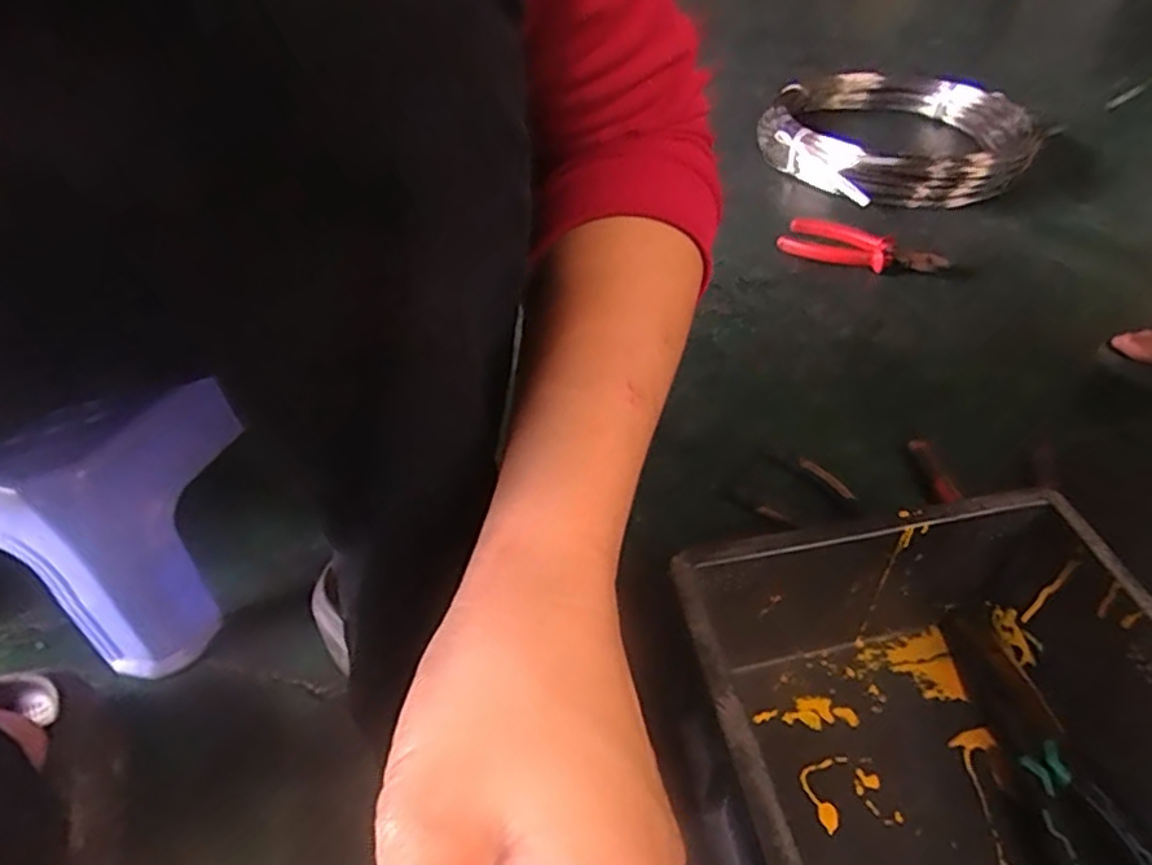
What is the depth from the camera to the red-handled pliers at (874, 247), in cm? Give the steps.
Edges: (783, 234), (949, 267)
Physical size across the view ≈ 19.7 cm
Size in pixels = √((949 - 783)² + (267 - 234)²) = 169 px
Focal length ≈ 730 px
Distance = focal length × physical size / size in pixels = 730 × 19.7 / 169 = 85.1 cm
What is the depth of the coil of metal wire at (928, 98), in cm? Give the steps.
Edges: (757, 124), (1036, 155)
Physical size across the view ≈ 40.8 cm
Size in pixels = √((1036 - 757)² + (155 - 124)²) = 281 px
Distance = focal length × physical size / size in pixels = 730 × 40.8 / 281 = 106.0 cm
